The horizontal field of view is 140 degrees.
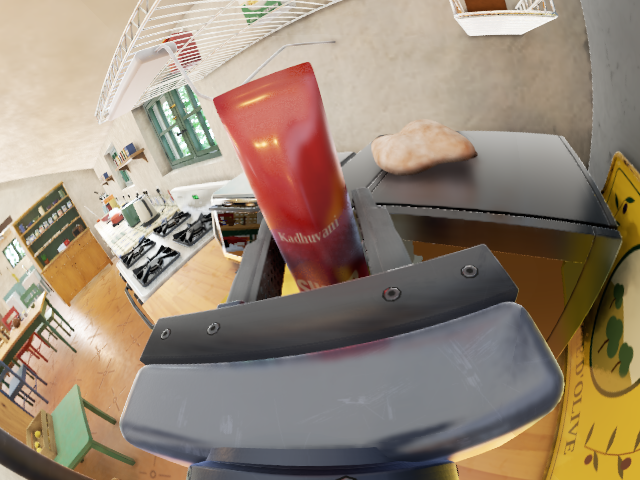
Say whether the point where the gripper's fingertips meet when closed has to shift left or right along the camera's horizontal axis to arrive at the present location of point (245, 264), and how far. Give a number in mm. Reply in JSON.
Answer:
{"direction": "left", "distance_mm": 33}

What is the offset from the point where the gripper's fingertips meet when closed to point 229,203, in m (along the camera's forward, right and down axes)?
(0.533, -0.249, -0.085)

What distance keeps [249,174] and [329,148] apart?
34 millimetres

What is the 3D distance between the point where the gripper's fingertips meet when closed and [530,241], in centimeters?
23.3

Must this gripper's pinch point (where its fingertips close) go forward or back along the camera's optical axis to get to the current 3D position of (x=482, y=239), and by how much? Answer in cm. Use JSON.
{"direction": "forward", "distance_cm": 9.7}

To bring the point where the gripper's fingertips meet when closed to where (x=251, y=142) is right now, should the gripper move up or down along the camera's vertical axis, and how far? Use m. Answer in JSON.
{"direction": "up", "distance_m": 0.023}

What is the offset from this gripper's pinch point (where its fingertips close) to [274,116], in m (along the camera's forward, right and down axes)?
(-0.063, -0.017, -0.033)

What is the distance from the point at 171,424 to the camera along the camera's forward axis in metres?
0.044

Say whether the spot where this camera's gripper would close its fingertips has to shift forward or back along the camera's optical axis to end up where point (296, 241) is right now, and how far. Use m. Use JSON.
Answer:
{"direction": "back", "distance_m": 0.047}

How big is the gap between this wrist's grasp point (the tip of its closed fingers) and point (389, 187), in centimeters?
23.2

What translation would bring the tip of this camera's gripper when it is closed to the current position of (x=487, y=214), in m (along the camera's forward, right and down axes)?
(0.090, 0.184, -0.013)

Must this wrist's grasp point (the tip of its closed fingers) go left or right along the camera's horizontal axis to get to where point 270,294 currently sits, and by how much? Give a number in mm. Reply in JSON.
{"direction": "left", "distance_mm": 20}

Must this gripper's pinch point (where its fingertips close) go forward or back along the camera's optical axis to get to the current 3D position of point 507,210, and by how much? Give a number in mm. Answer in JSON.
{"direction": "forward", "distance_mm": 80}

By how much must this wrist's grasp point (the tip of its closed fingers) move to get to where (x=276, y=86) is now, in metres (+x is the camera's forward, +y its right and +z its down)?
(-0.064, -0.017, -0.046)

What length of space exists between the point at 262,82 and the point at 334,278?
88 mm

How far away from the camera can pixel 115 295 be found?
116.95 inches

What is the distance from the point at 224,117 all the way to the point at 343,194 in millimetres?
61

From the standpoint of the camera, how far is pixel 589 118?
30.0cm

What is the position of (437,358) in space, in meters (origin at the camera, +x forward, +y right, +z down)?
(0.043, 0.022, 0.022)

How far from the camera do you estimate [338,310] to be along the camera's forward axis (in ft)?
0.203
